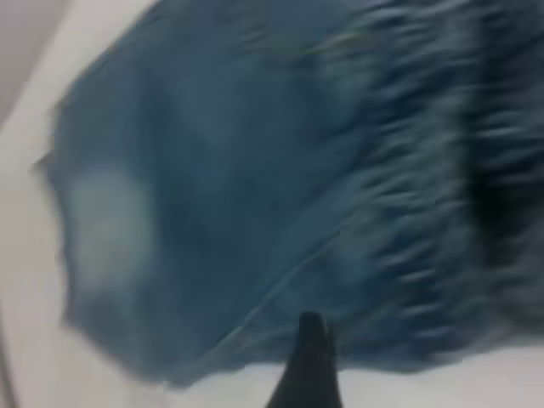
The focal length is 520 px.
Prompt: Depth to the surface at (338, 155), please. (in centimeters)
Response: 23.7

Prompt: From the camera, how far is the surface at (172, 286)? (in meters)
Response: 0.373

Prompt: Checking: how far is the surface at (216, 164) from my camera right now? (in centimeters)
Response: 31.1

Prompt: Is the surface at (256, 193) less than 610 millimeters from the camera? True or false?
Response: True

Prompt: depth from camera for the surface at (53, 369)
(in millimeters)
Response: 652

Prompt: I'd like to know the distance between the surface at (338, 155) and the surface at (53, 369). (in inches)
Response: 22.1

